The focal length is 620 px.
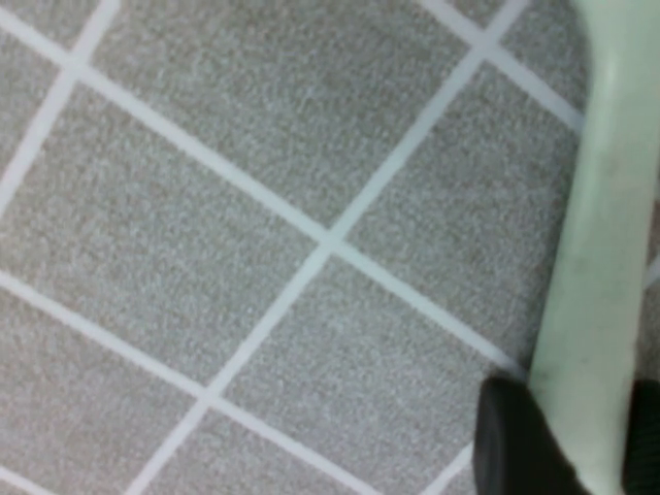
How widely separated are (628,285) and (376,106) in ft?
0.169

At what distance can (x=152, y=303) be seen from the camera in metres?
0.111

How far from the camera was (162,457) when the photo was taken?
12.3 cm

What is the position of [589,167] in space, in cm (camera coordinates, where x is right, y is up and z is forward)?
(4.2, 1.5, 10.1)

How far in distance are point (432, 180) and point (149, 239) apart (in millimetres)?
49

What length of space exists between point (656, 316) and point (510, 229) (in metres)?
0.033

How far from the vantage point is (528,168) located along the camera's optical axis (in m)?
0.105

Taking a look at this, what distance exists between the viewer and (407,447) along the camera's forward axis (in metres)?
0.124

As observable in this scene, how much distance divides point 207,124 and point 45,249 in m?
0.035

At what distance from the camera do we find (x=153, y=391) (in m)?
0.117

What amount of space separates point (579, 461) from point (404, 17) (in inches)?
3.23

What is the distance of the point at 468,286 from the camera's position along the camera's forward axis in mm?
112

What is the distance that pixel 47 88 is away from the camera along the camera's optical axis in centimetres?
9.7

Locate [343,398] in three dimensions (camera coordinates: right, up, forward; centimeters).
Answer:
(0.3, -2.6, 11.9)

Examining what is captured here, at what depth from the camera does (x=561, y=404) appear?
111mm

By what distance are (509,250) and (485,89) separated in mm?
28

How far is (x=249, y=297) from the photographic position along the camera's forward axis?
4.38 inches

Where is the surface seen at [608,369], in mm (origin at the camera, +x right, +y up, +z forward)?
(49, -19, 109)
